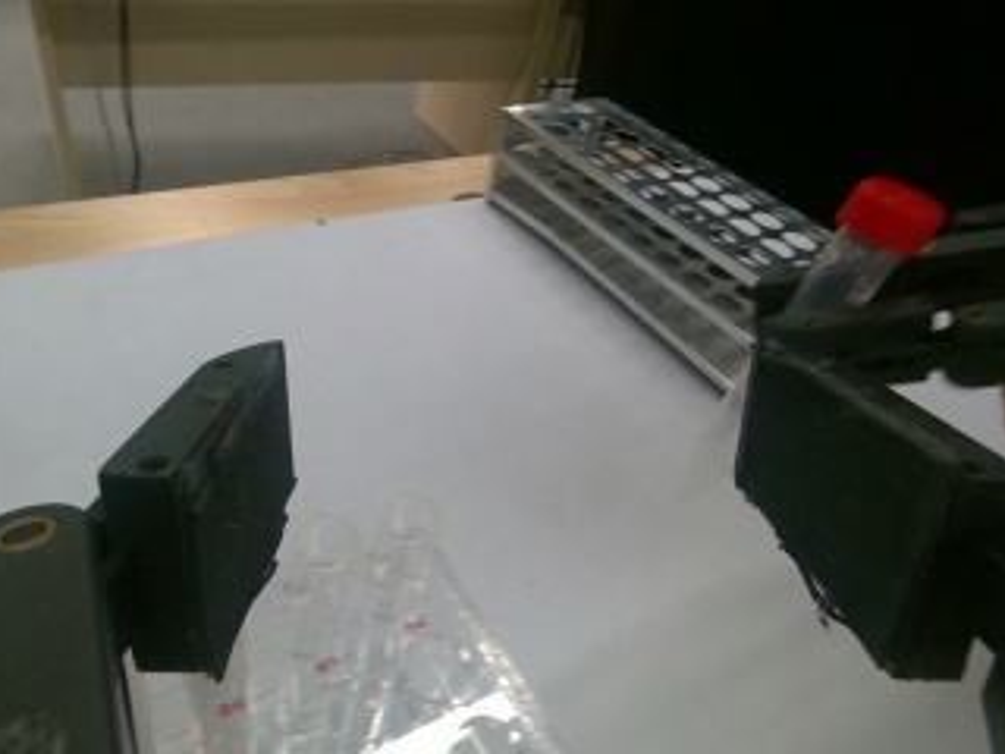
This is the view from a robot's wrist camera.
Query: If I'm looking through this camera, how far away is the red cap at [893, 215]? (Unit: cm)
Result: Approximately 16.4 centimetres.
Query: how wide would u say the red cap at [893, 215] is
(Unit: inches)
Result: Approximately 0.8 inches.
